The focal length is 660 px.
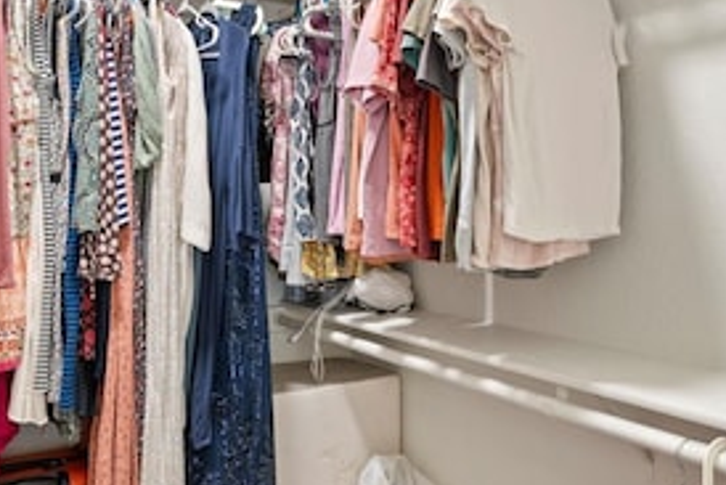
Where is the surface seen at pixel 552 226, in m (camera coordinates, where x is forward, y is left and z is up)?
(1.24, -0.35, 0.03)

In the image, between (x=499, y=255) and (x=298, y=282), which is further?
(x=298, y=282)

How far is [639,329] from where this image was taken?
1439 millimetres

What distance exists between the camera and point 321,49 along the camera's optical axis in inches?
65.3

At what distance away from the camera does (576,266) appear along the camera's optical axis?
5.14ft

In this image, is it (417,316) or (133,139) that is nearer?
(133,139)

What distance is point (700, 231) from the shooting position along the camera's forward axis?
1323 millimetres

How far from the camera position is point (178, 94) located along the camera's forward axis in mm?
1559

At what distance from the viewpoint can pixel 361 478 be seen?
1978mm

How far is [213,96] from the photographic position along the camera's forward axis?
1.62 metres

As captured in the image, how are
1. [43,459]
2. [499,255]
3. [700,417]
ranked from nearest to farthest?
[700,417]
[499,255]
[43,459]

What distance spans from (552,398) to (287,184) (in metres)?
0.79

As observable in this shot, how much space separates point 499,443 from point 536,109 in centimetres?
94

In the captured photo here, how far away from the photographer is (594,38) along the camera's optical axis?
1.34 meters

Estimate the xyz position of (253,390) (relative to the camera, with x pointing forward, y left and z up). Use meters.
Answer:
(1.67, 0.28, -0.37)

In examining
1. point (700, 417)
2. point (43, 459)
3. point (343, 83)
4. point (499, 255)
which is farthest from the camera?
point (43, 459)

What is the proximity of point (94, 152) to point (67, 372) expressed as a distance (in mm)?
494

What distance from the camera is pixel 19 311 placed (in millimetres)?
1385

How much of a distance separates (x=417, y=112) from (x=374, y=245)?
0.30 metres

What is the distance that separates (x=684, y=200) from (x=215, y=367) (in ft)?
3.68

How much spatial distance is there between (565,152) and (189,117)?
2.79 feet

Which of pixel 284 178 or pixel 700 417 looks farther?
pixel 284 178

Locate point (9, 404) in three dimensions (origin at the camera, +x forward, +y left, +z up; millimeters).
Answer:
(1427, 767, -346)
